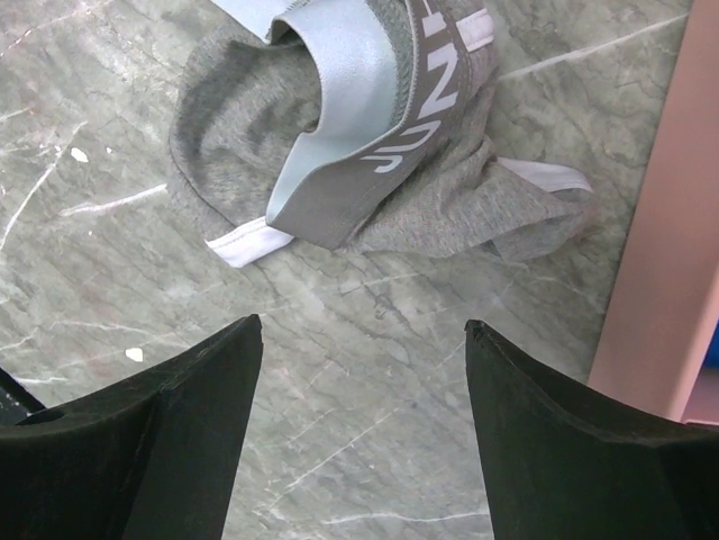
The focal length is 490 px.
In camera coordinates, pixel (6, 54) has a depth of 21.9 centimeters.
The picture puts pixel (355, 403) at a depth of 26.3 centimeters.
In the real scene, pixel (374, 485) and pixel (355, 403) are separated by 5.7 centimeters, point to point.
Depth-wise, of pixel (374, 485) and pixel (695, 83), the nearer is pixel (695, 83).
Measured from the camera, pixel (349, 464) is 27.9 centimeters away.
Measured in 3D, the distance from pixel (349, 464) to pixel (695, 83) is 24.3 centimeters.
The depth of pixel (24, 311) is 26.7 centimeters.
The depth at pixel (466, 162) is 17.0 centimeters.
